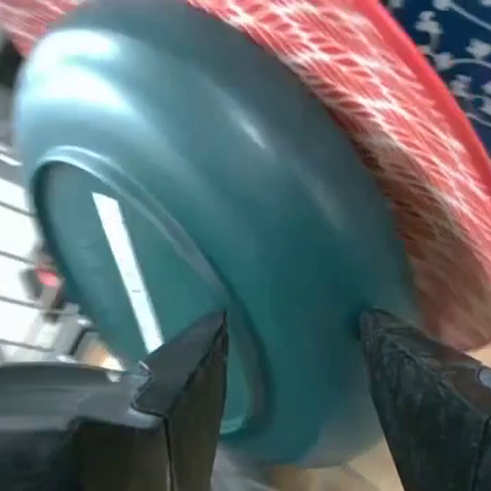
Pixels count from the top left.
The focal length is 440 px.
[request] Where is the teal bowl located at [225, 232] vertically relative to where my hand is pointing, in the wrist camera image? A rough figure will do.
[reply] Up 24 mm.
[request] Hey, is the hand aimed at the red patterned plate located at [416, 177] to within about 21 mm?
[reply] No.
[request] How far apart sideways are the gripper tips and the teal bowl located at [225, 232], and in what direction? A rough figure will do.
[reply] Left 17 mm.
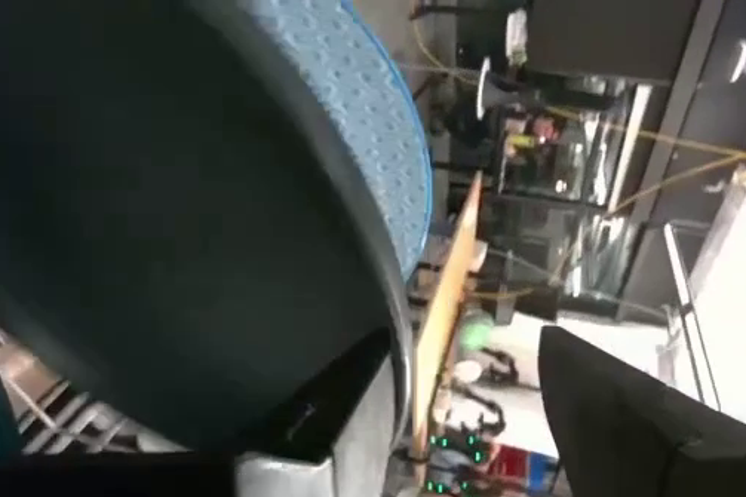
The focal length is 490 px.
[request] Where is the light blue plate located at [370, 104] vertically relative to where my hand is pointing, in the wrist camera image? A rough figure will do.
[reply] Up 48 mm.
[request] How far apart sideways are the gripper tips and the light blue plate located at [370, 104], and in what direction? A rough figure will do.
[reply] Left 33 mm.
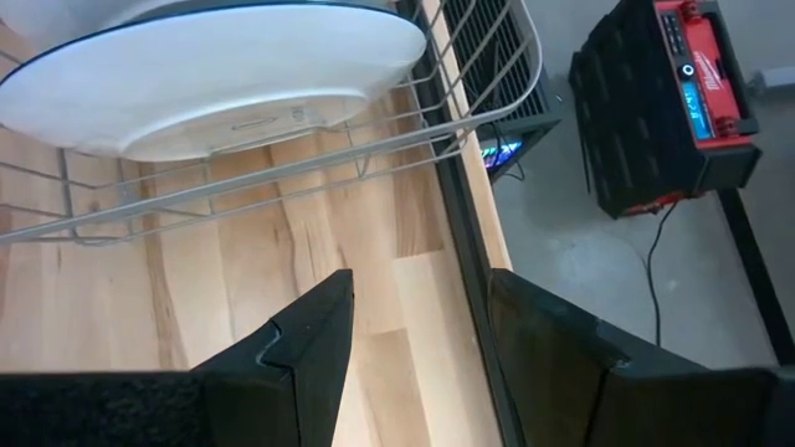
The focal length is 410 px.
[request] Where is the white plate located at [224, 75] vertically relative to where my hand is pointing, in the wrist camera image? A rough figure will do.
[reply] Up 54 mm.
[request] How far apart sideways are the gripper tips and the white plate located at [224, 75], and in what direction? A rough figure will do.
[reply] Left 78 mm.
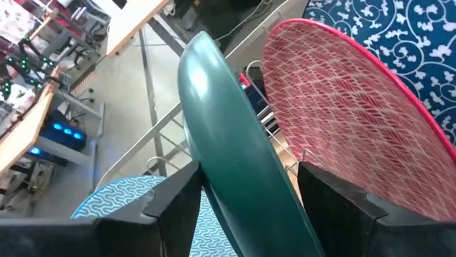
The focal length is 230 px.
[request] Where is the dark green plate located at [235, 153] vertically relative to where my hand is pointing, in the wrist camera image? A rough figure will do.
[reply] Up 19 mm.
[request] How far apart sideways are the gripper tips and the blue-and-white patterned plate located at [399, 43], and in what direction? A rough figure will do.
[reply] Right 112 mm.
